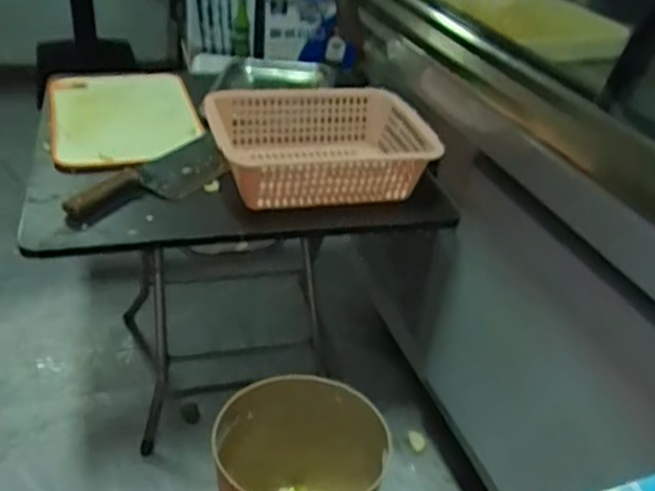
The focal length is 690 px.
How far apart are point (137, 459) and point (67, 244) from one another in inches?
18.35

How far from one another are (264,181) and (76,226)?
24.9 centimetres

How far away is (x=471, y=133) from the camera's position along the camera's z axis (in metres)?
0.94

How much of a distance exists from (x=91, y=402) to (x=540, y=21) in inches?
49.24

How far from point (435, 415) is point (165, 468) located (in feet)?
1.65

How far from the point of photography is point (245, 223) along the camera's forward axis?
0.91m

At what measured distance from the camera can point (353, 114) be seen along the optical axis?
1063 millimetres

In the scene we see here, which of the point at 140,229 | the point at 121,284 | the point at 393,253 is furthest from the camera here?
the point at 121,284

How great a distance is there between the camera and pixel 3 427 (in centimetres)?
122.6

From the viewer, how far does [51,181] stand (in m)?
0.97

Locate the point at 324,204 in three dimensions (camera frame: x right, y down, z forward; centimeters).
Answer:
(-0.5, -5.7, 94.9)

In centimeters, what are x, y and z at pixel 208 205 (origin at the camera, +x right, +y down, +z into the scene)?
(-15.9, -5.4, 92.1)

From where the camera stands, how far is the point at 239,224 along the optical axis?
90.6 centimetres

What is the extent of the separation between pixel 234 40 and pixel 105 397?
1181 millimetres

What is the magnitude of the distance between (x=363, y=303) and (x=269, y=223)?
0.58 meters

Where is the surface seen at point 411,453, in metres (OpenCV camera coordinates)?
(0.154, 0.381, 1.257)

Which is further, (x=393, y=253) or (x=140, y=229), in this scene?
(x=393, y=253)

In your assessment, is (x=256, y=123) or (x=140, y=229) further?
(x=256, y=123)

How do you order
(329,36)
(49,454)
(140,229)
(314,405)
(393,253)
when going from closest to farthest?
(140,229) → (314,405) → (49,454) → (393,253) → (329,36)

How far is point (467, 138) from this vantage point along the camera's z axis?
94.1 cm

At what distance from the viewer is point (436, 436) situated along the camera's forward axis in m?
1.27

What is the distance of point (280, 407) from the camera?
3.221 ft

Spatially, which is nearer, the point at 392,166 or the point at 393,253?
the point at 392,166
